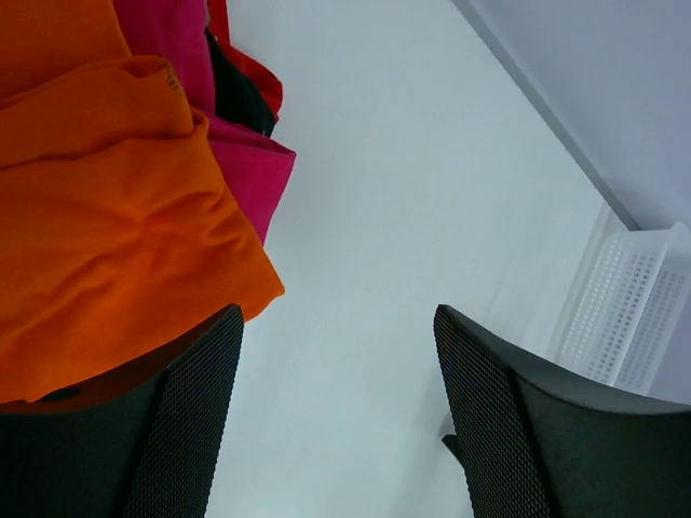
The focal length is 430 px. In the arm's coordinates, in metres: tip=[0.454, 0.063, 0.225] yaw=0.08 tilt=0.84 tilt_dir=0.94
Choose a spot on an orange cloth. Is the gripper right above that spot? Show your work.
Orange cloth: pixel (127, 242)
Spot straight below the gripper: (231, 255)
Gap right in the picture ~ -0.048 m
Gap up in the picture ~ 0.013 m
Picture right, in the arm's axes = (cos(yaw), sin(yaw)) = (cos(0.08), sin(0.08)) = (0.997, 0.080)
Picture up, in the arm's axes = (-sin(yaw), cos(yaw)) = (-0.080, 0.997)
Move = gap right * picture right + gap up * picture up = -0.048 * (0.997, 0.080) + 0.013 * (-0.080, 0.997) = (-0.049, 0.009) m
Target = tip + move = (0.454, 0.063) + (-0.049, 0.009) = (0.405, 0.072) m
Distance to move = sqrt((-0.049)**2 + 0.009**2) = 0.050 m
Lined up (within 0.02 m)? 0.050 >= 0.02, so no
